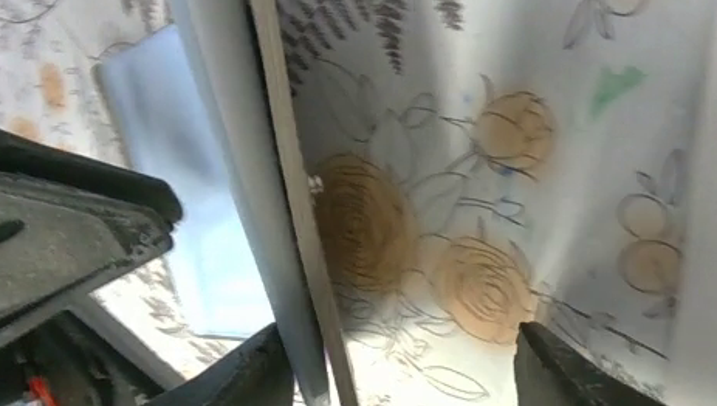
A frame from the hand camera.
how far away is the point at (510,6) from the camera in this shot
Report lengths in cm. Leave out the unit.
13.2
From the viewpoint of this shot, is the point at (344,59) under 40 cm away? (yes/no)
yes
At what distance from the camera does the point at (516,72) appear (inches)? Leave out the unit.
5.3
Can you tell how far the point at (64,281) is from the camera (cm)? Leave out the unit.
17.9
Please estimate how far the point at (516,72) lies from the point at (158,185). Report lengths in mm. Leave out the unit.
106
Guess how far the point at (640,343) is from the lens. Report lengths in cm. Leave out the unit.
13.0
